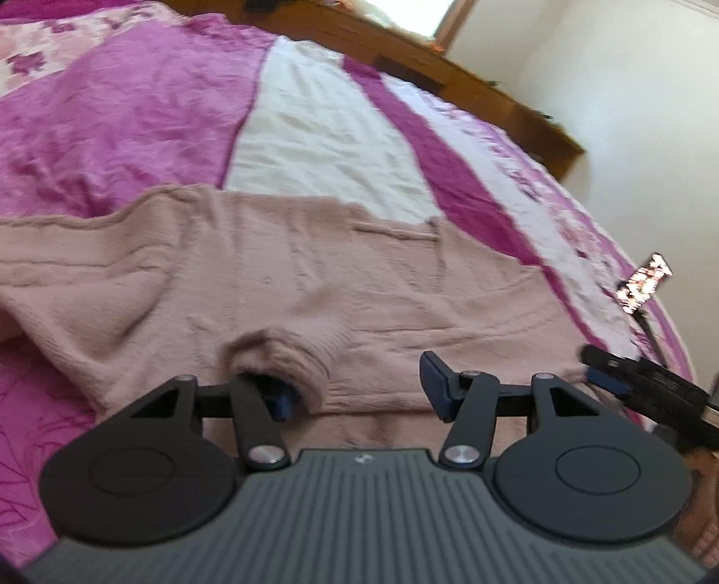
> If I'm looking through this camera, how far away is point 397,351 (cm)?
Point 397,351 is at a depth of 22.0 cm.
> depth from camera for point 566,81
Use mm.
The depth of point 566,81 is 2077 mm.
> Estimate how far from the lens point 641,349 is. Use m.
Point 641,349 lies at roughly 0.451 m from the camera.
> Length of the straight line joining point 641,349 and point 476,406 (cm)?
Point 641,349 and point 476,406 sit about 62.0 cm from each other.
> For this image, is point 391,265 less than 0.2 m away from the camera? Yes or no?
no
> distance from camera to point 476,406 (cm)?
Measured from the camera, point 476,406 is 7.9 cm away.
